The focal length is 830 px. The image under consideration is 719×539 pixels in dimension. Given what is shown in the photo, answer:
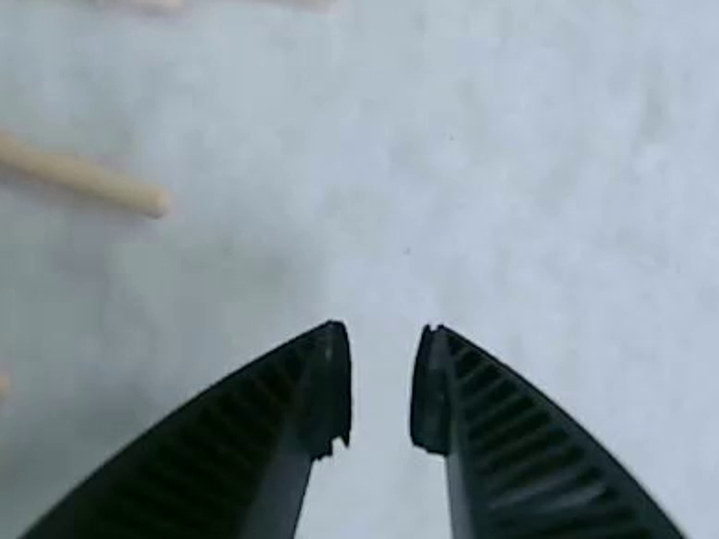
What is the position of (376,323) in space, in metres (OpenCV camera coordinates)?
(0.004, 0.014, 0.212)

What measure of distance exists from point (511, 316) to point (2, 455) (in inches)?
4.98

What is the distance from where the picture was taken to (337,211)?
21.2 cm

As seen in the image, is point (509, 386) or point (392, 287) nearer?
point (509, 386)

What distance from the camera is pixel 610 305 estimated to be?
0.765 feet

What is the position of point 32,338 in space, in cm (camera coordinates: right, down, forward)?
(-7.3, 1.5, 19.0)

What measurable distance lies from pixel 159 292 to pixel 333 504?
66mm

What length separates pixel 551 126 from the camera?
23.1 cm

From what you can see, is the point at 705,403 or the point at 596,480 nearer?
the point at 596,480

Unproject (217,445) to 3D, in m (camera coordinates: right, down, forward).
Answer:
(-0.017, 0.021, 0.101)

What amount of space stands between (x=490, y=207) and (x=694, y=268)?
0.07 meters

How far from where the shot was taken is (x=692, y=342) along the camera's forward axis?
0.24 metres

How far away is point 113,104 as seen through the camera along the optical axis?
0.650 ft

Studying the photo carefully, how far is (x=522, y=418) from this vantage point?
111 mm

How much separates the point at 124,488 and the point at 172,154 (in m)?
0.12

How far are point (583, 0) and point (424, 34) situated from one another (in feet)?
0.17

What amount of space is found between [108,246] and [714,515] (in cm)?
18.0

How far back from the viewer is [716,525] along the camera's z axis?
0.778ft

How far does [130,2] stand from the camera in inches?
7.87

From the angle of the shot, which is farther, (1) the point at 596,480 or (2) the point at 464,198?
(2) the point at 464,198

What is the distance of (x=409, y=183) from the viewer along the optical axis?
21.8 cm
